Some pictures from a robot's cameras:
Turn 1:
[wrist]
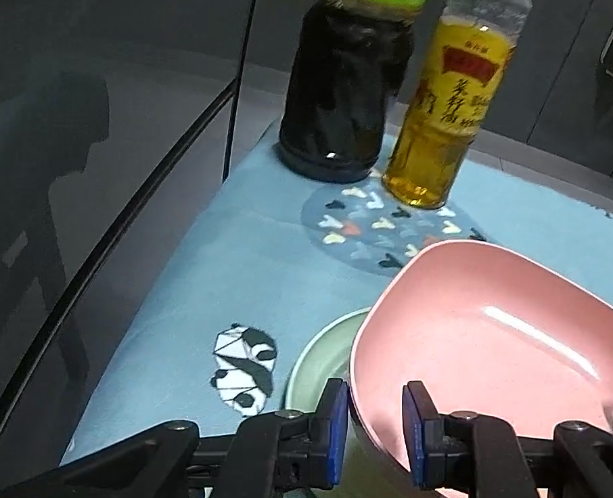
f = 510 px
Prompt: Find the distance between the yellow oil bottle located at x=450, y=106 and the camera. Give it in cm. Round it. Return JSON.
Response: {"value_cm": 31}

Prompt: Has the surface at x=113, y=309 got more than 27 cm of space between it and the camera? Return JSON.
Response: {"value": true}

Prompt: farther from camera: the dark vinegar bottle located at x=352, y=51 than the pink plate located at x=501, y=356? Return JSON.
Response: {"value": true}

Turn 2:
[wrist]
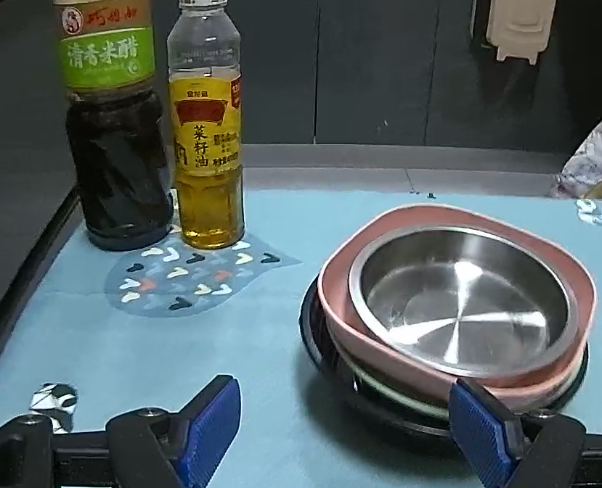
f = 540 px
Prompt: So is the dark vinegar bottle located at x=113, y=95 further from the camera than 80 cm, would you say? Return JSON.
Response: {"value": false}

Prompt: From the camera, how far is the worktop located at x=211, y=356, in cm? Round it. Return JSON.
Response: {"value_cm": 33}

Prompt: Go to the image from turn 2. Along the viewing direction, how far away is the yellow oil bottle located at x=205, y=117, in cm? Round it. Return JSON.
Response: {"value_cm": 37}

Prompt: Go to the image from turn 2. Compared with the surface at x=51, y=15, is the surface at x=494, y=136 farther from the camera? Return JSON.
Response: {"value": true}

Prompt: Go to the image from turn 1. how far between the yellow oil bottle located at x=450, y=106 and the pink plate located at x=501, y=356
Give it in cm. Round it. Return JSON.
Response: {"value_cm": 18}

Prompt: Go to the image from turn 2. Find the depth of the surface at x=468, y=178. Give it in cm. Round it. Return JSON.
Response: {"value_cm": 161}

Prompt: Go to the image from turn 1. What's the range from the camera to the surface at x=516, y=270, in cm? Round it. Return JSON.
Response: {"value_cm": 21}

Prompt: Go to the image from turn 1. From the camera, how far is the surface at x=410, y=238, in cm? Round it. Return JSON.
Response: {"value_cm": 33}

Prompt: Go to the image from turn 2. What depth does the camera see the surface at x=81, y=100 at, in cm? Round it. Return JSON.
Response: {"value_cm": 36}

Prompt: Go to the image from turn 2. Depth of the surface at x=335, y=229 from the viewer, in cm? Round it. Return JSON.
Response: {"value_cm": 45}

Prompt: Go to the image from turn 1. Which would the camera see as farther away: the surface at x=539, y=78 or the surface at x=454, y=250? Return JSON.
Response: {"value": "surface at x=539, y=78"}

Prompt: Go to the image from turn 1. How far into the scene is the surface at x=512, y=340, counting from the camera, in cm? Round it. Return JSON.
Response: {"value_cm": 20}

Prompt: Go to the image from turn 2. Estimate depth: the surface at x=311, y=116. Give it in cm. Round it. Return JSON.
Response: {"value_cm": 153}

